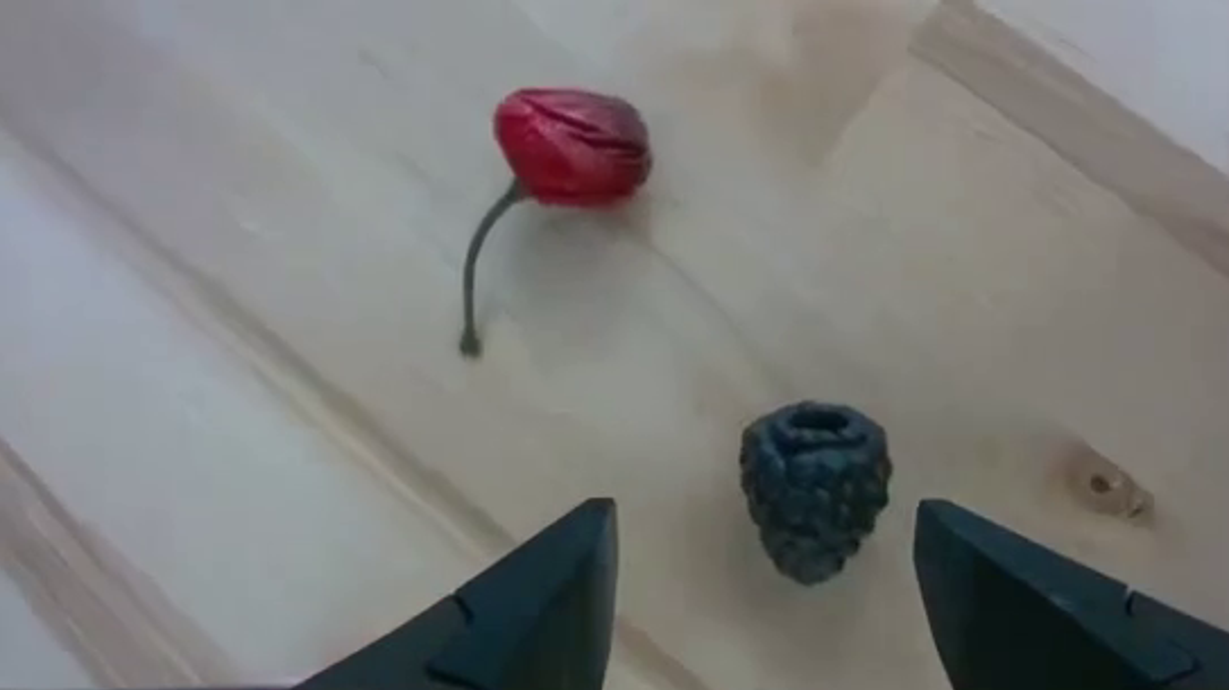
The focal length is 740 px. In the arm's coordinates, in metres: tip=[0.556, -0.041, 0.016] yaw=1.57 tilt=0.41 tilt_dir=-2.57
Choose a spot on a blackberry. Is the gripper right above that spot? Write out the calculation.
Blackberry: pixel (813, 449)
Going straight down, the gripper lands at: (786, 533)
Offset right in the picture ~ 0.005 m
Offset up in the picture ~ 0.013 m
Picture right, in the arm's axes = (cos(yaw), sin(yaw)) = (cos(1.57), sin(1.57)) = (0.001, 1.000)
Picture up, in the arm's axes = (-sin(yaw), cos(yaw)) = (-1.000, 0.001)
Move = offset right * picture right + offset up * picture up = 0.005 * (0.001, 1.000) + 0.013 * (-1.000, 0.001) = (-0.013, 0.005) m
Target = tip + move = (0.556, -0.041) + (-0.013, 0.005) = (0.543, -0.036) m
Length of the move = sqrt((-0.013)**2 + 0.005**2) = 0.014 m
Lined up (within 0.02 m)? 0.014 < 0.02, so yes
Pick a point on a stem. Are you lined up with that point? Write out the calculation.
Stem: pixel (471, 347)
Going straight down, the gripper lands at: (786, 533)
Offset right in the picture ~ -0.057 m
Offset up in the picture ~ 0.029 m
Picture right, in the arm's axes = (cos(yaw), sin(yaw)) = (cos(1.57), sin(1.57)) = (0.001, 1.000)
Picture up, in the arm's axes = (-sin(yaw), cos(yaw)) = (-1.000, 0.001)
Move = offset right * picture right + offset up * picture up = -0.057 * (0.001, 1.000) + 0.029 * (-1.000, 0.001) = (-0.029, -0.057) m
Target = tip + move = (0.556, -0.041) + (-0.029, -0.057) = (0.527, -0.098) m
Length of the move = sqrt((-0.029)**2 + (-0.057)**2) = 0.064 m
Lined up (within 0.02 m)? 0.064 >= 0.02, so no
